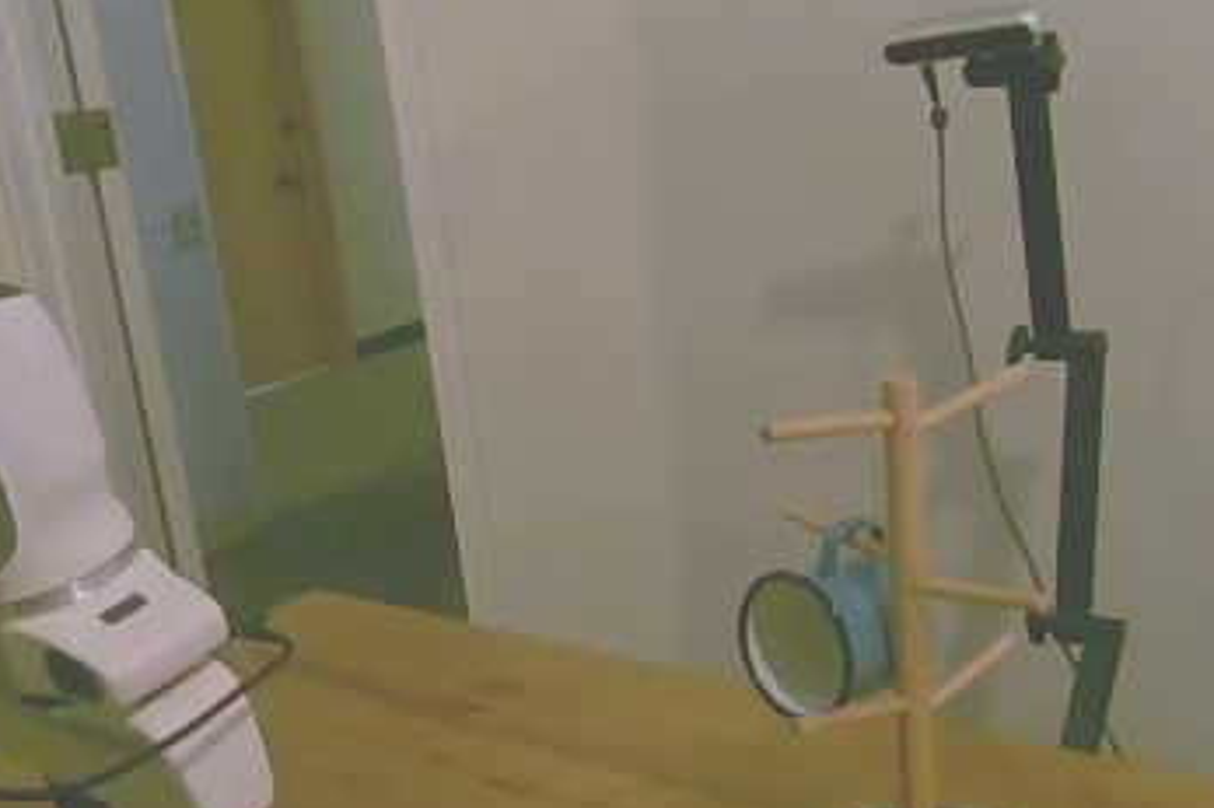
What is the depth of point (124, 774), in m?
0.63
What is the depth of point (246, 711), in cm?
60.7
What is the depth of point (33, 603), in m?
0.59
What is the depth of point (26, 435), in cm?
57.6
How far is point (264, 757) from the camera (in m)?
0.61
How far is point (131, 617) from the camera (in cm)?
59.8
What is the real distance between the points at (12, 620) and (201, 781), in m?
0.11
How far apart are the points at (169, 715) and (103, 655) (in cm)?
3.8
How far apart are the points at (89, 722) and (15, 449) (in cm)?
14.3
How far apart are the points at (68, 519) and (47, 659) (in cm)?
6.1
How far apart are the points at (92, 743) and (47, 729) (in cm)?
4.1
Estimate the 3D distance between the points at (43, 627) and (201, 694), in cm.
7.3
